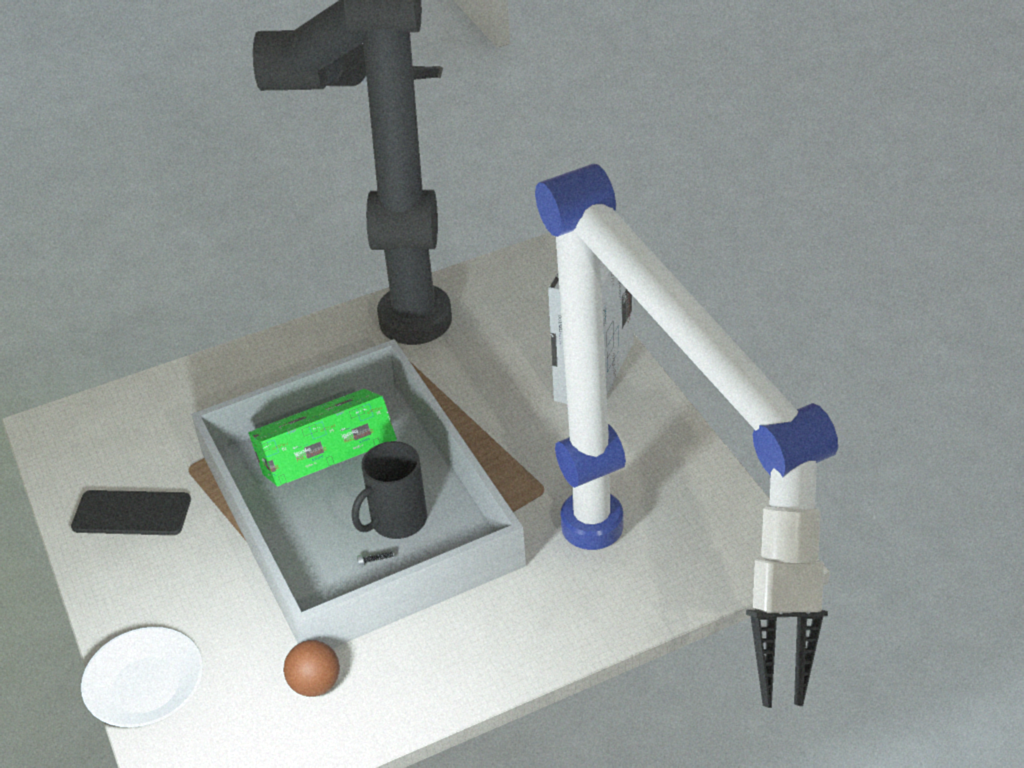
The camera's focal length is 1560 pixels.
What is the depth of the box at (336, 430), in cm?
203.5
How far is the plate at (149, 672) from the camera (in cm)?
178.6
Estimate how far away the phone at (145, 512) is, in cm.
212.7
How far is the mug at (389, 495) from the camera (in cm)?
201.5
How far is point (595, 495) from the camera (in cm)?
194.6
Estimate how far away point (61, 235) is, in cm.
363.7
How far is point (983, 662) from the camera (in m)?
2.637
